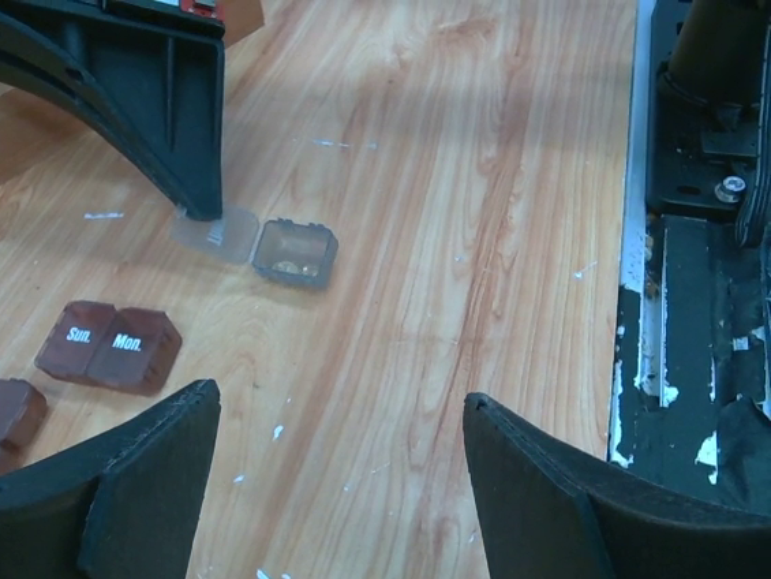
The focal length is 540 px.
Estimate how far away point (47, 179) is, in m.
0.351
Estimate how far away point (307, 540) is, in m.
0.214
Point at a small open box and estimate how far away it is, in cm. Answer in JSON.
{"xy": [295, 254], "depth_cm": 27.0}
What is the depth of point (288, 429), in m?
0.240
